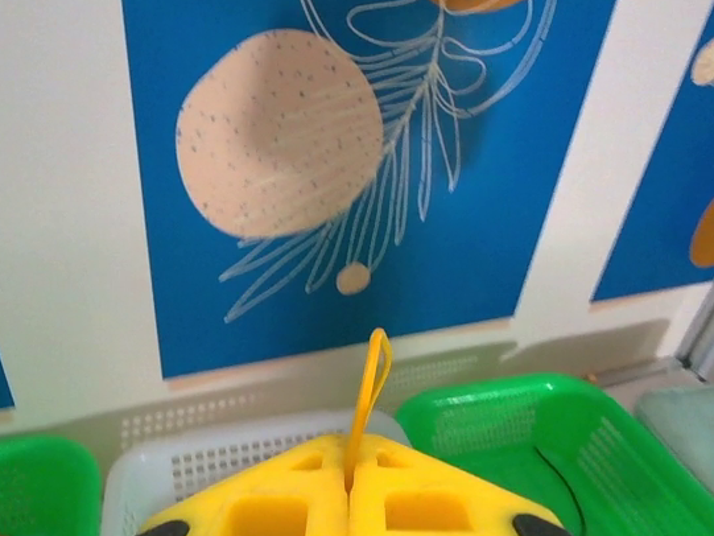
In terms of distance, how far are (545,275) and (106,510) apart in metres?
0.52

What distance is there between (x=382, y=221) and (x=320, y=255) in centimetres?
6.7

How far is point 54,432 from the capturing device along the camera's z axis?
1.549 ft

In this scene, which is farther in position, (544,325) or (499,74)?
(544,325)

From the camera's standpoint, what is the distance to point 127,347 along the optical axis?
0.46 m

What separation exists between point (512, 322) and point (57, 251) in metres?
0.51

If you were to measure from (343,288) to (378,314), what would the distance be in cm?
6.0

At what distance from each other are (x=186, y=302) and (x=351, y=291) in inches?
6.35

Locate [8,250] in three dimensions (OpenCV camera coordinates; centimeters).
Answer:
(-25.8, -1.3, 37.4)

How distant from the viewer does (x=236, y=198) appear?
42.6 cm

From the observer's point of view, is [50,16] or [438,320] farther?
[438,320]

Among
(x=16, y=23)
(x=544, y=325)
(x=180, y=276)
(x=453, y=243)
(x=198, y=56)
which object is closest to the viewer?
(x=16, y=23)

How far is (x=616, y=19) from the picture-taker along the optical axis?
1.577ft

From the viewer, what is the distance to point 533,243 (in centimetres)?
59.4

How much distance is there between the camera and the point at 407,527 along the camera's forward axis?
74 millimetres

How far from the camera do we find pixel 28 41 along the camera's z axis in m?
0.32

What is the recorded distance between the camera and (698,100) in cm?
57.9

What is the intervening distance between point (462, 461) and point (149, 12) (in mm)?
535

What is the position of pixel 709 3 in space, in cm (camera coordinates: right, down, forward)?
(34.4, -25.8, 51.3)

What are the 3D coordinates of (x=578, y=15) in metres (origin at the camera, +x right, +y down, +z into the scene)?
(0.197, -0.224, 0.463)

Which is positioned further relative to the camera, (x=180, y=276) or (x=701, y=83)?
(x=701, y=83)

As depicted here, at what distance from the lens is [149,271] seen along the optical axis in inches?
16.85

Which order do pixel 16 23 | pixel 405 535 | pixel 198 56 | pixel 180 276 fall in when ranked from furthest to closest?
pixel 180 276, pixel 198 56, pixel 16 23, pixel 405 535
